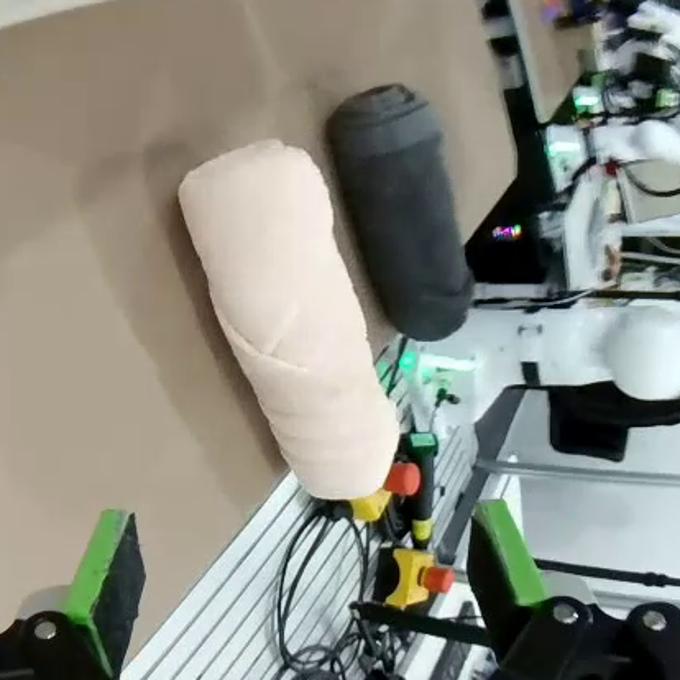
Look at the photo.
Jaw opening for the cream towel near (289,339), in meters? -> 0.077 m
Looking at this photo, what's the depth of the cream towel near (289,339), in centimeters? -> 31.4 cm
